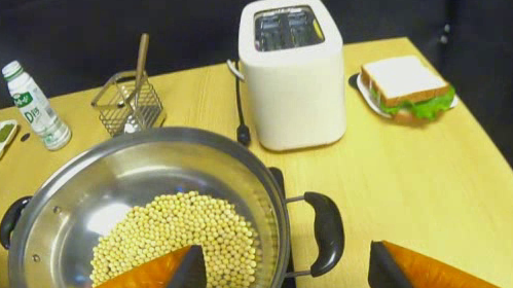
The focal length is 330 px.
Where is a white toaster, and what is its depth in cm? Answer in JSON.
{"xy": [292, 46], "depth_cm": 37.7}
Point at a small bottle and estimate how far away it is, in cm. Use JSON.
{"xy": [27, 96], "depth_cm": 45.9}
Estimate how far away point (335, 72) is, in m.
0.375
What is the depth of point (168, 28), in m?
0.754
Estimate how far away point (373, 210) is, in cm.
35.8
